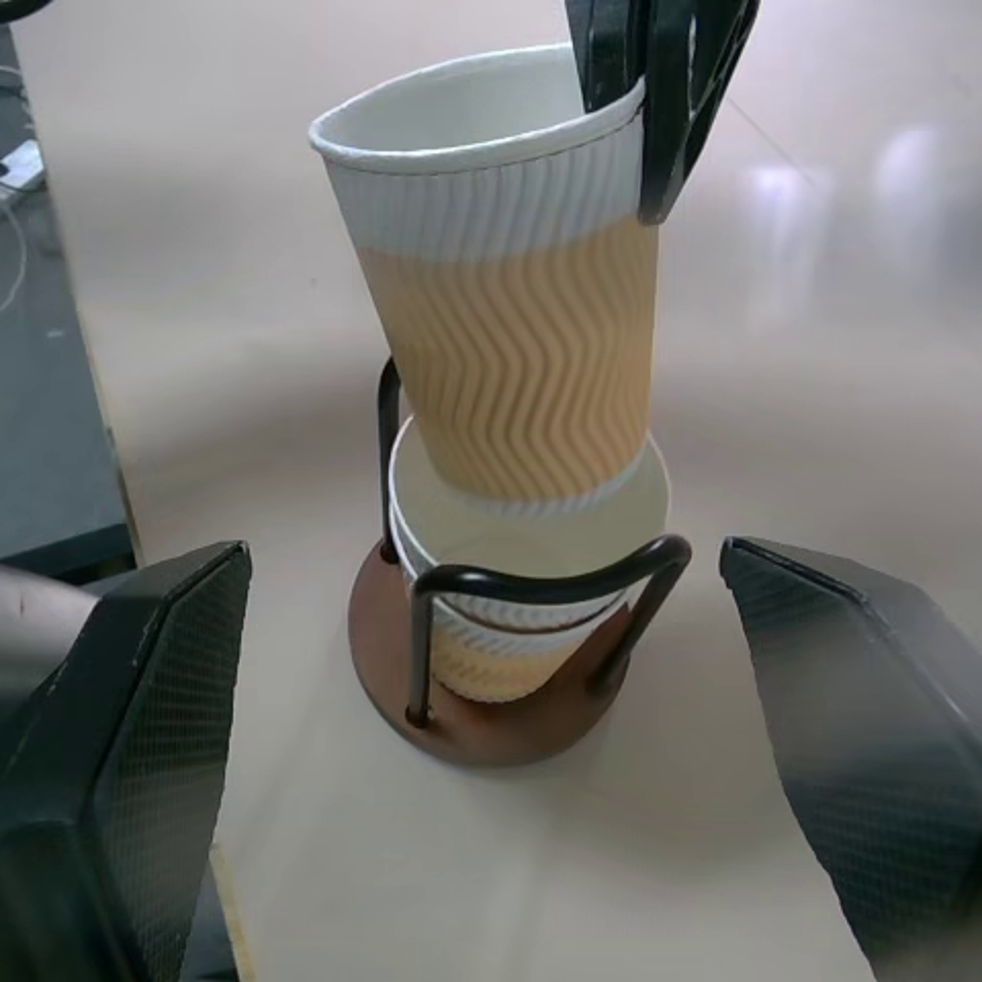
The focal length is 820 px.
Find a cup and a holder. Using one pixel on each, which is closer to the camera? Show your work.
Cup: pixel (487, 195), depth ~ 13.4 cm
Holder: pixel (391, 625), depth ~ 30.2 cm
Depths: 13.4 < 30.2
Closer to the camera: cup
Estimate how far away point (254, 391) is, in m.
0.363
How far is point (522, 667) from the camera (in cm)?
24.5
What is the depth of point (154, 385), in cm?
36.5
